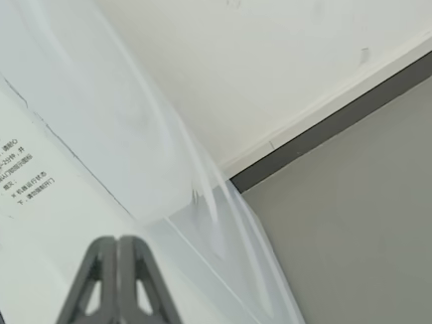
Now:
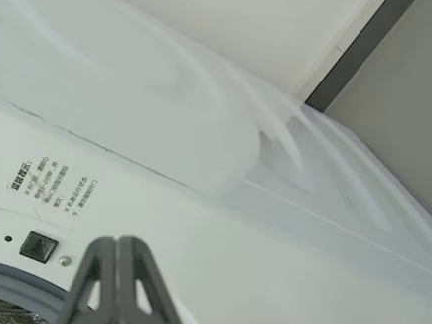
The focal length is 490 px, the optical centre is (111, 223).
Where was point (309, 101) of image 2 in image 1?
[233, 179]
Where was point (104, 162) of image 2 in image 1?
[67, 166]
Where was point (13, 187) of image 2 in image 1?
out of view
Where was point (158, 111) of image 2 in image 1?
[120, 138]
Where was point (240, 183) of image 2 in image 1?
[171, 229]
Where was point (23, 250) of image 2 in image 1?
out of view
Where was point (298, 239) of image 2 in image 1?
[205, 295]
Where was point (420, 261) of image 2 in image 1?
out of view
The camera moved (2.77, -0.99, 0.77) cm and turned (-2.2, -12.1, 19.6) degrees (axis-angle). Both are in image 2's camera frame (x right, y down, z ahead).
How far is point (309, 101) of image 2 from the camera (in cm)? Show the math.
Same point in image 1: (233, 179)
Lens distortion: small
Corrected for the turn = (233, 179) rotated by (2.2, 12.1, -19.6) degrees = (322, 96)
Disparity in x = 322 - 309 = 13 px
Pixels from centre = 322 - 111 = 211 px
Depth = (focal length * move right - pixels from centre * move ahead) / disparity = (490 * 2.77 - 211 * 0.77) / 13 = (1357.3 - 162.47) / 13 = 1194.83 / 13 = 91.9 cm
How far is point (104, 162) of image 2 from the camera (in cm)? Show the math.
Same point in image 1: (67, 166)
Lens distortion: small
Corrected for the turn = (67, 166) rotated by (2.2, 12.1, -19.6) degrees = (149, 148)
Disparity in x = 149 - 104 = 45 px
Pixels from centre = 149 - 111 = 38 px
Depth = (focal length * move right - pixels from centre * move ahead) / disparity = (490 * 2.77 - 38 * 0.77) / 45 = (1357.3 - 29.26) / 45 = 1328.04 / 45 = 29.5 cm
